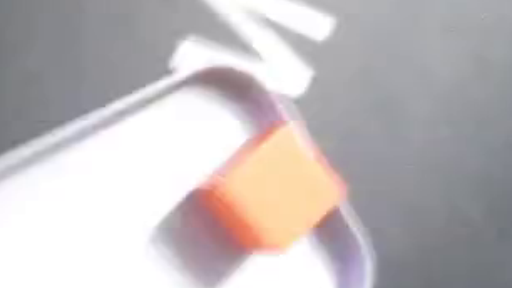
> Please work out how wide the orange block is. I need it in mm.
30 millimeters.
